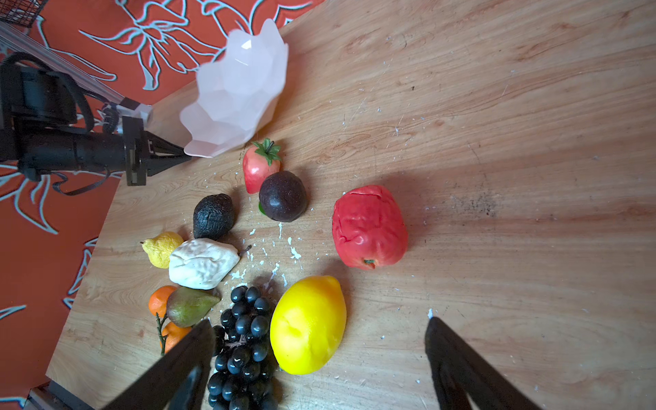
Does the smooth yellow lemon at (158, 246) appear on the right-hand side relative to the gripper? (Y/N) N
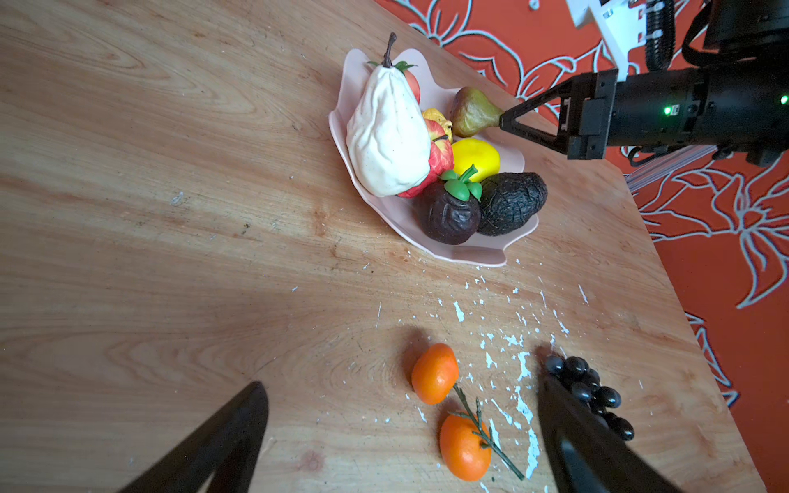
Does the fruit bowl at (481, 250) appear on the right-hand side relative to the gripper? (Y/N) Y
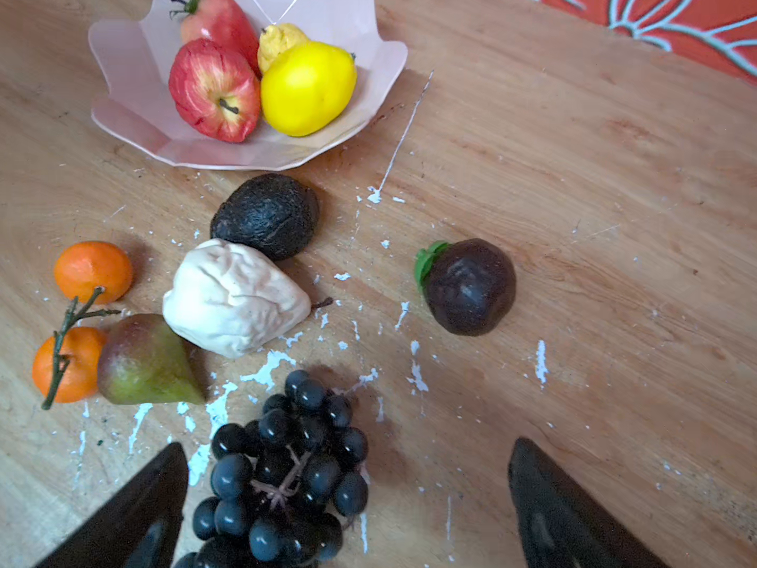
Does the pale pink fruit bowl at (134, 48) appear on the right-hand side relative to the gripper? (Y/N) N
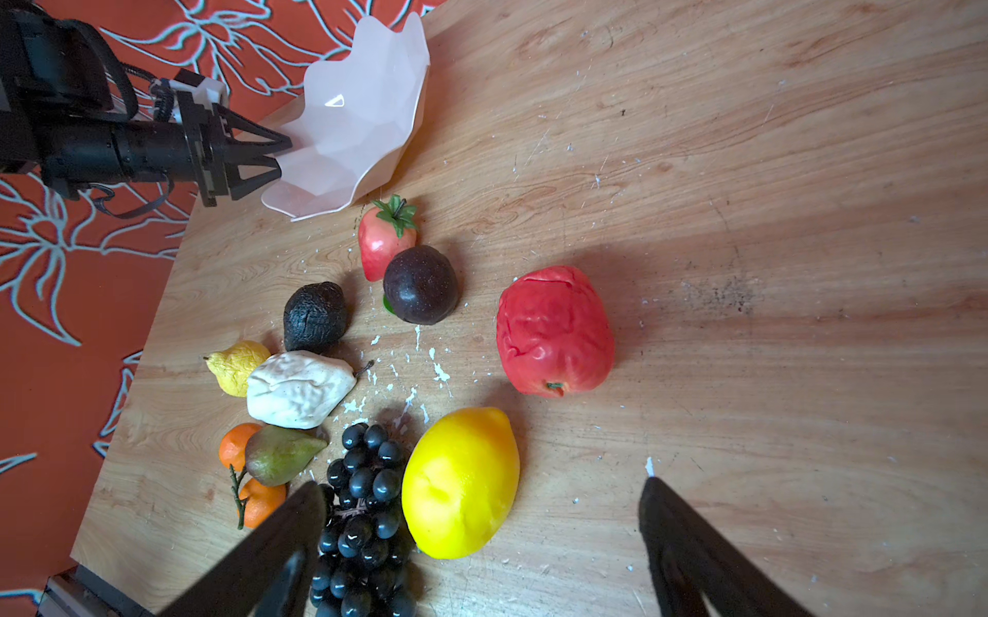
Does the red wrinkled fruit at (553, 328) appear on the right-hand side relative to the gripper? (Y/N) Y
